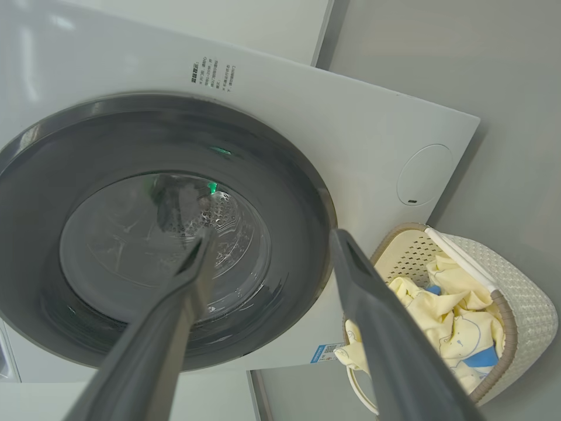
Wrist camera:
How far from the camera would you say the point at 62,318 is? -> approx. 33 cm
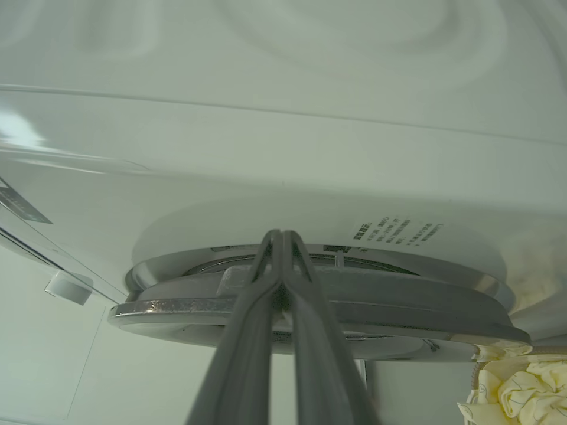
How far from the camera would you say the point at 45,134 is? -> approx. 13 cm
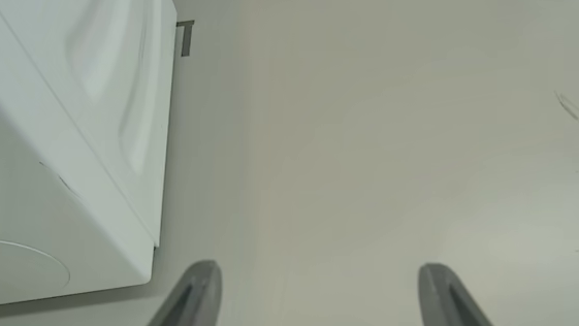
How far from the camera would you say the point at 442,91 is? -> approx. 56 cm
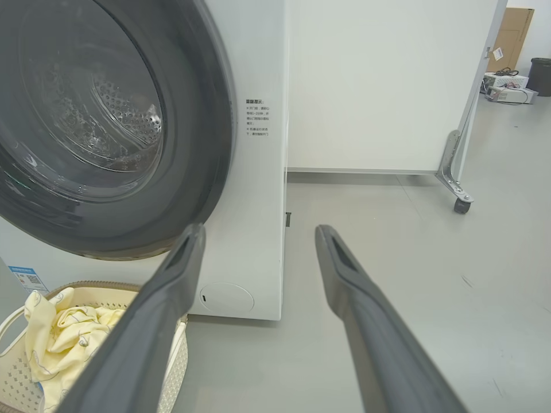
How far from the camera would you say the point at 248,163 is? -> approx. 35 cm
